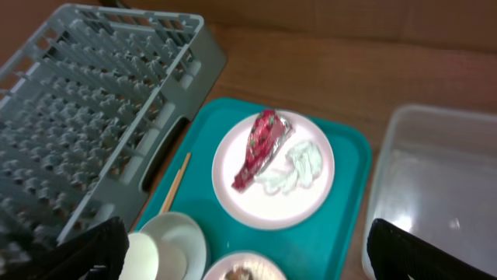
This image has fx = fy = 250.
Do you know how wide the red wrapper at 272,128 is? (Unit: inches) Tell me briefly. In reality, the red wrapper at 272,128 is 1.8 inches wide.
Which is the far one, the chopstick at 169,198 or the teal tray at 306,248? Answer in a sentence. When the chopstick at 169,198 and the teal tray at 306,248 are compared by camera distance, the farther is the chopstick.
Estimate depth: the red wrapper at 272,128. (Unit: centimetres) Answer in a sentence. The z-distance from the camera to the red wrapper at 272,128 is 39.0 centimetres.
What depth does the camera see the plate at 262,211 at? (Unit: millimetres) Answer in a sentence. From the lens, the plate at 262,211 is about 365 millimetres away.
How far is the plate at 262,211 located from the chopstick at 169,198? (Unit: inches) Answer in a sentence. Taking depth into account, the plate at 262,211 and the chopstick at 169,198 are 6.4 inches apart.
